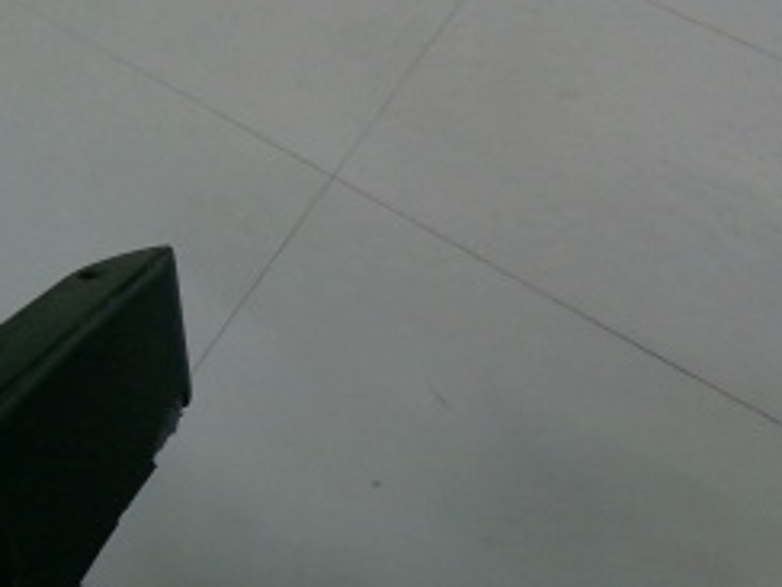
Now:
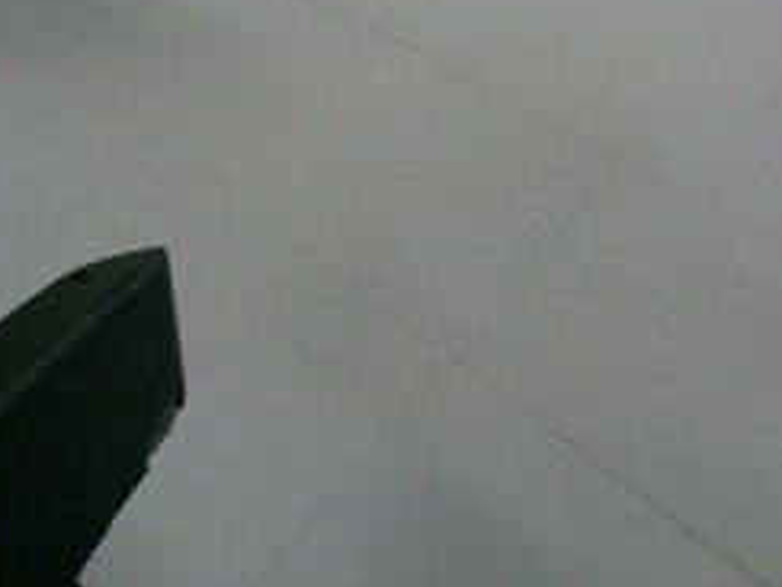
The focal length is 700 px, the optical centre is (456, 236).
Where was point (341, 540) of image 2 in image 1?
[232, 387]
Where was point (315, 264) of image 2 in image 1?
[170, 96]
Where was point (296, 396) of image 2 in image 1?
[164, 243]
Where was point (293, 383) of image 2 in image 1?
[159, 229]
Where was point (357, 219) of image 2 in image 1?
[213, 40]
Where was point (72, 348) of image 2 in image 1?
on the gripper
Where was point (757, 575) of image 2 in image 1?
[677, 364]
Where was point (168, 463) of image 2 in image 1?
hidden
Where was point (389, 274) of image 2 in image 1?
[257, 97]
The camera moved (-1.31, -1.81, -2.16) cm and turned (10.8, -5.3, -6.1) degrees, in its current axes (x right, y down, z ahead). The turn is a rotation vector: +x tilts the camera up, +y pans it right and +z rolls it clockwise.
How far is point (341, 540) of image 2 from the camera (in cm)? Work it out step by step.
Match in image 1: (232, 387)
Lens distortion: small
Without the rotation = (232, 387) rotated by (-10.8, 5.3, 6.1) degrees = (269, 504)
Shift in x = 269 - 341 = -72 px
Pixels from centre = 269 - 456 = -187 px
Depth = (focal length × move right - pixels from centre × move ahead) / shift = (700 × (-1.31) - (-187) × (-2.16)) / (-72) = (-917 - 403.92) / (-72) = -1320.92 / (-72) = 18.3 cm
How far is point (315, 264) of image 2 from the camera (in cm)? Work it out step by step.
Match in image 1: (170, 96)
Lens distortion: small
Without the rotation = (170, 96) rotated by (-10.8, 5.3, 6.1) degrees = (257, 207)
Shift in x = 257 - 315 = -58 px
Pixels from centre = 257 - 456 = -199 px
Depth = (focal length × move right - pixels from centre × move ahead) / shift = (700 × (-1.31) - (-199) × (-2.16)) / (-58) = (-917 - 429.84) / (-58) = -1346.84 / (-58) = 23.2 cm
